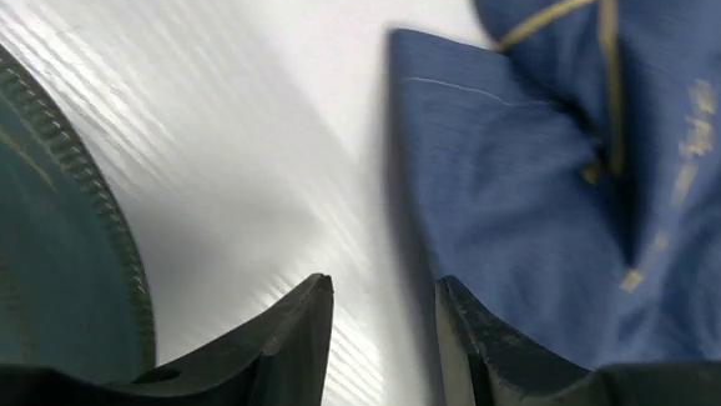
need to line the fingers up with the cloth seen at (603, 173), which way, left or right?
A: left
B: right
B: right
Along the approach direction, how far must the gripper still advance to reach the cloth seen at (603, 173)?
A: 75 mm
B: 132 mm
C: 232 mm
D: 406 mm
A: 75 mm
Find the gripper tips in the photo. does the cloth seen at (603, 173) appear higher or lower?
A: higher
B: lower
A: higher
